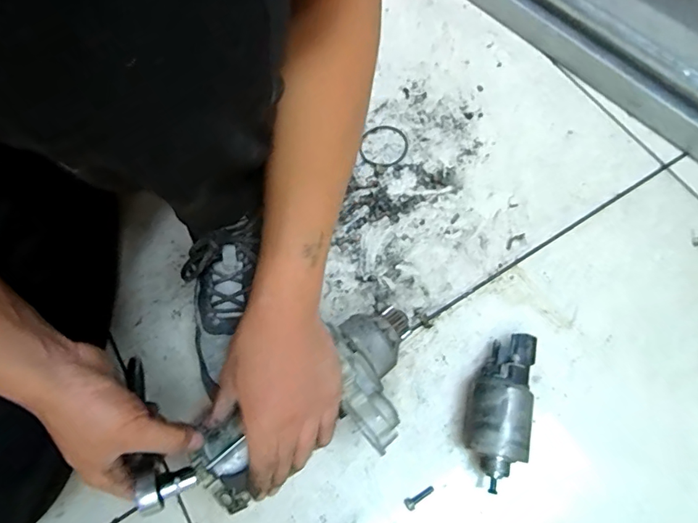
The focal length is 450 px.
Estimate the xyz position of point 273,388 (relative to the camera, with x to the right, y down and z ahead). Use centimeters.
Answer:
(-5.2, 8.8, 31.3)

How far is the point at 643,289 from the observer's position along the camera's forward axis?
18.10 inches

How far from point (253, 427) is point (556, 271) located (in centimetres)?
33.8

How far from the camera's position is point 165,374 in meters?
0.455

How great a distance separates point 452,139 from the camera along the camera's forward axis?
53.9cm

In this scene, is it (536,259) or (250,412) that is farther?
(536,259)

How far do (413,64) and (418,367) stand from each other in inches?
15.24

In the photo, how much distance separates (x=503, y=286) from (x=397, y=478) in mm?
213

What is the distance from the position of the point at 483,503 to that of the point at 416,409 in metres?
0.095

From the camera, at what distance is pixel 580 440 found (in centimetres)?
40.9

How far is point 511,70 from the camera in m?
0.572

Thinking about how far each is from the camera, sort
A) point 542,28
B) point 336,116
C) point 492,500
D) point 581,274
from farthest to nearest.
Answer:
point 542,28
point 581,274
point 492,500
point 336,116

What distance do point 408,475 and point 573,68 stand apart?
0.503 m

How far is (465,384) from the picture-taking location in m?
0.433

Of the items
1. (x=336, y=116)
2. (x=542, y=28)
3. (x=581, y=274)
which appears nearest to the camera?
(x=336, y=116)

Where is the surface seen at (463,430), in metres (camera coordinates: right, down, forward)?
(0.105, 0.155, 0.416)

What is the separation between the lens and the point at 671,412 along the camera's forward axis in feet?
1.359

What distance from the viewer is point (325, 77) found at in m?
0.292

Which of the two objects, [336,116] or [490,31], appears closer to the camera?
[336,116]

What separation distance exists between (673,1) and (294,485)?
1.915 feet

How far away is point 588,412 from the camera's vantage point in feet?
1.366

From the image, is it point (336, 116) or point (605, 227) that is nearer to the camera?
point (336, 116)

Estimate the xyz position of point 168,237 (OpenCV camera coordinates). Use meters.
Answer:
(-0.203, -0.027, 0.511)
